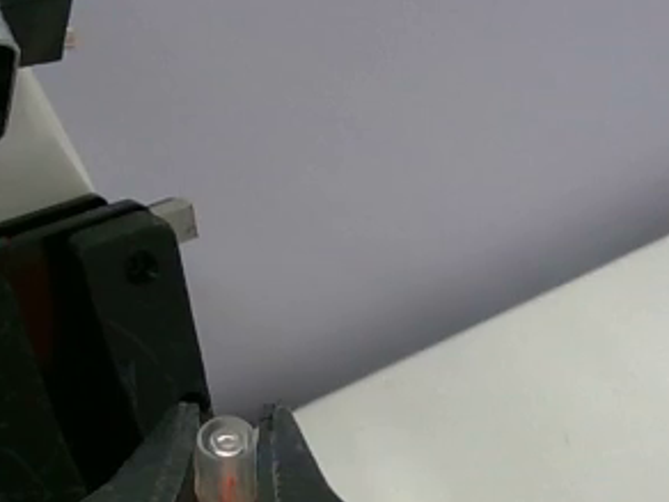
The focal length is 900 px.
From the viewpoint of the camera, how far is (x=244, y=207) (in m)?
0.750

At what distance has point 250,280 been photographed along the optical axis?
2.549 ft

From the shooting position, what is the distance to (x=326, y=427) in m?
0.737

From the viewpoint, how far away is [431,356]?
767mm

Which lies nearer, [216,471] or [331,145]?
[216,471]

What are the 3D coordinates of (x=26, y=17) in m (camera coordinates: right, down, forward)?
(-0.059, -0.045, 0.172)

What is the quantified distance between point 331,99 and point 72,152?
552mm

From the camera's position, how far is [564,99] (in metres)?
0.797

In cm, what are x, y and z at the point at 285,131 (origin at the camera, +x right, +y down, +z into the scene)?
(-4.1, -9.5, 73.6)

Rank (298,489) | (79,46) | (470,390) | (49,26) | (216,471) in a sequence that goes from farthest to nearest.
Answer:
(470,390) → (79,46) → (49,26) → (216,471) → (298,489)

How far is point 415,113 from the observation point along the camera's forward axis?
2.503 feet

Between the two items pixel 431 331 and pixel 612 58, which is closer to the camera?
pixel 612 58

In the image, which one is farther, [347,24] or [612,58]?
[612,58]

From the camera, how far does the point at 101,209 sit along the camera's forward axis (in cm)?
19.0

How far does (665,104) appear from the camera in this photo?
827 millimetres

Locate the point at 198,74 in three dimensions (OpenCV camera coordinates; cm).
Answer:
(-10.6, -13.5, 69.7)

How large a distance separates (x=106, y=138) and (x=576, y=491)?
1.400 ft

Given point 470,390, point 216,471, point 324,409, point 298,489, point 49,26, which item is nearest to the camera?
point 298,489

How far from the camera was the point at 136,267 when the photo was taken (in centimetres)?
18.5

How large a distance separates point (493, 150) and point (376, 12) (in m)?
0.162

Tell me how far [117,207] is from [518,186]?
26.06 inches

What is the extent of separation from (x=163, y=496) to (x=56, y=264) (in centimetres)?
9.6

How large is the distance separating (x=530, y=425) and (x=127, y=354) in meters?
0.519
